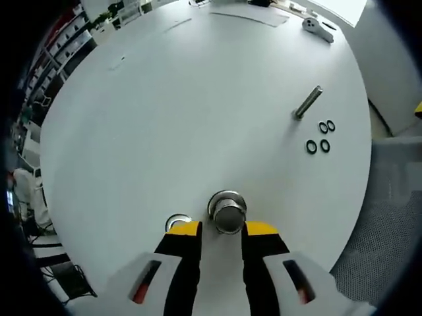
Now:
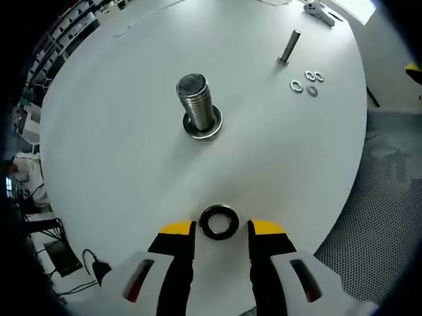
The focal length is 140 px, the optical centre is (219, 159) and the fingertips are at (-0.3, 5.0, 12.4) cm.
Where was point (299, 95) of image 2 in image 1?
[314, 155]
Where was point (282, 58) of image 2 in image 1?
[297, 113]
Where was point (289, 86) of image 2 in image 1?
[305, 147]
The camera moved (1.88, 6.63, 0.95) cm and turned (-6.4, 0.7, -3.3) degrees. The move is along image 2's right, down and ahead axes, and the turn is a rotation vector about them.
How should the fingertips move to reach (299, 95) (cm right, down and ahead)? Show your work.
In image 1: (314, 155)
Lens distortion: too large to triangulate
Depth by eye ≈ 14.0 cm
Right of the camera ≈ 10.1 cm
Down from the camera ≈ -7.9 cm
From the fingertips = (right, down, depth) − fingertips = (10.1, -7.9, 14.0) − (-0.3, 5.0, 12.4) = (10.4, -12.9, 1.6) cm
Between the fingers? no
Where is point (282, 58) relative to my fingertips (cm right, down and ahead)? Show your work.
In image 1: (297, 113)
Lens distortion: too large to triangulate
Depth by eye ≈ 14.0 cm
Right of the camera ≈ 8.7 cm
Down from the camera ≈ -13.8 cm
From the fingertips = (right, down, depth) − fingertips = (8.7, -13.8, 14.0) − (-0.3, 5.0, 12.4) = (9.0, -18.8, 1.6) cm
Between the fingers? no
